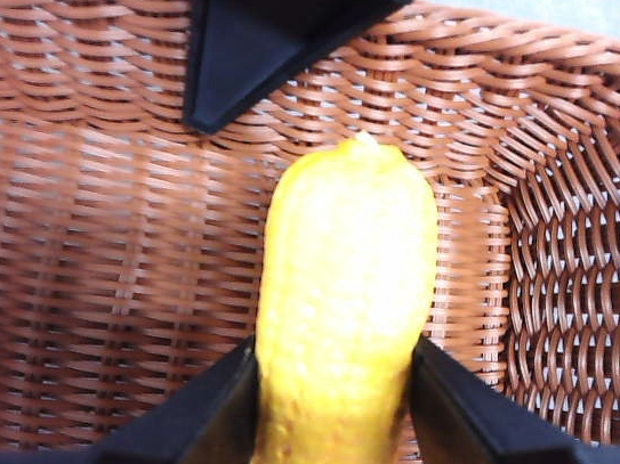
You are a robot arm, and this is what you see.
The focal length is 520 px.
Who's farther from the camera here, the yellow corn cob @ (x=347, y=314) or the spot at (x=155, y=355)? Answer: Farther: the spot at (x=155, y=355)
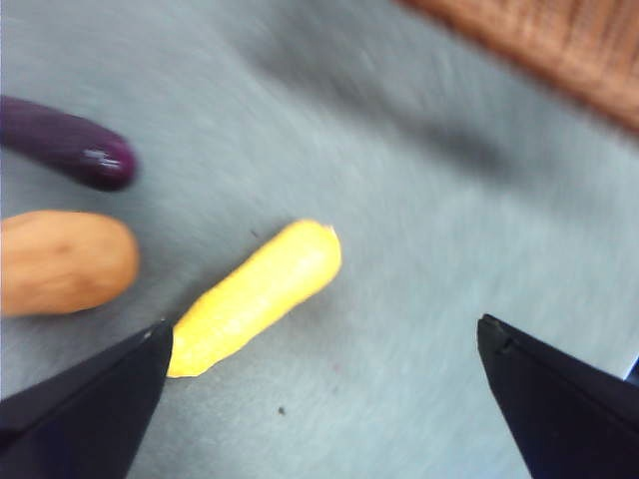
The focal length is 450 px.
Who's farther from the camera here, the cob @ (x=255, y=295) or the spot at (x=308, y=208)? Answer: Farther: the spot at (x=308, y=208)
